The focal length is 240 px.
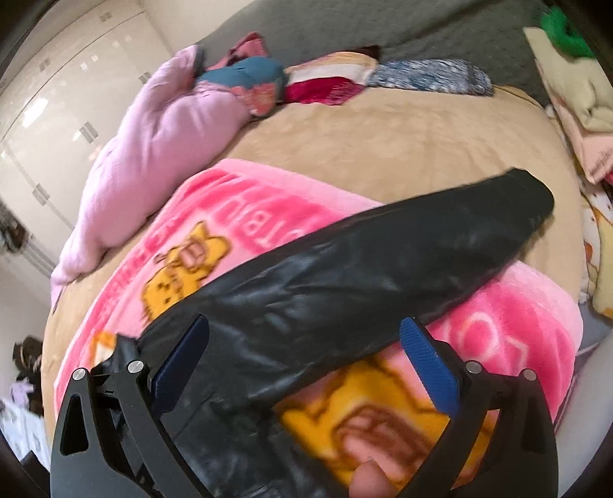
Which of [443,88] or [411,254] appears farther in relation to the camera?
[443,88]

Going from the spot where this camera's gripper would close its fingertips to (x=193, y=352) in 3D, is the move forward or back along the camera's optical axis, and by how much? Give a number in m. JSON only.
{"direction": "back", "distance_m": 0.038}

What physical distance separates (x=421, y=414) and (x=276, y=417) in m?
0.127

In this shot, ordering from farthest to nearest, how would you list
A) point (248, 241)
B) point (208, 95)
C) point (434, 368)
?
1. point (208, 95)
2. point (248, 241)
3. point (434, 368)

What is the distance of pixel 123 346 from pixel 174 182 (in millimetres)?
495

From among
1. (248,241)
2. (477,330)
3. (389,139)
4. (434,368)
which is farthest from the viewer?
(389,139)

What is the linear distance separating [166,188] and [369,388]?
70.0 centimetres

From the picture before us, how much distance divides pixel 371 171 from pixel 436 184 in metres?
0.107

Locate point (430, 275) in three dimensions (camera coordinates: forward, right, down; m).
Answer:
(0.182, 0.109, 0.020)

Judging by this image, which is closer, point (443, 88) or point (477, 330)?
point (477, 330)

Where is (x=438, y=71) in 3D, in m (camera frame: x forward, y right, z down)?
(0.470, 0.407, -0.550)

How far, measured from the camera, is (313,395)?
0.183 meters

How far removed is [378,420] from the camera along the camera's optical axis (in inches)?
5.74

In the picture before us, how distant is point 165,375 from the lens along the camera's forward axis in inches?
2.63

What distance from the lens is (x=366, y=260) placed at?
0.209 metres

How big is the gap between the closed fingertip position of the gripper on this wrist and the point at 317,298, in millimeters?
76

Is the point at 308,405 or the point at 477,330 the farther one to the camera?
the point at 308,405

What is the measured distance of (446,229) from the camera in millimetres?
192

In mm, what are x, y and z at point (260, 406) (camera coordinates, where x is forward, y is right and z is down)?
(171, -39, 135)

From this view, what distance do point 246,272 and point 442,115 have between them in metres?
0.496

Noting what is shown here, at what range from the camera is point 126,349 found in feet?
0.902

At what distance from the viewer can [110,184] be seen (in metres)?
0.475

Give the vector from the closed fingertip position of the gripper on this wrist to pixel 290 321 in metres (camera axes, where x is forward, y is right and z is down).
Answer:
(0.072, -0.013, 0.025)

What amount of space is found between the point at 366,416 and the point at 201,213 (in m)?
0.448

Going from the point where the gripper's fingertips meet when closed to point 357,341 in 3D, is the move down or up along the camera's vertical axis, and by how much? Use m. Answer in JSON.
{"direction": "down", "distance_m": 0.034}

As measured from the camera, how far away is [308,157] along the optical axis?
446mm

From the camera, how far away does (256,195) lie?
39.8cm
